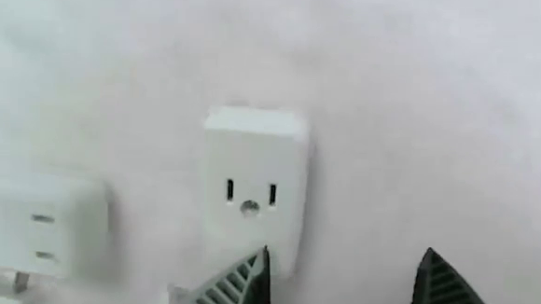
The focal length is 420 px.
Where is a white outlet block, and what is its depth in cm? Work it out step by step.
Location: (255, 192)
Opposite edges: (202, 185), (305, 196)
Size in the image = √((305 − 202)² + (196 − 185)²) = 104 px
Real size ≈ 3.1 cm
Depth = focal length × real size ÷ size in the image = 420 × 3.1 ÷ 104 = 12.5 cm
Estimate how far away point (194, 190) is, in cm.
14.4
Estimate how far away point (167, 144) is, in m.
0.139
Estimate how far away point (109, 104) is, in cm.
13.5
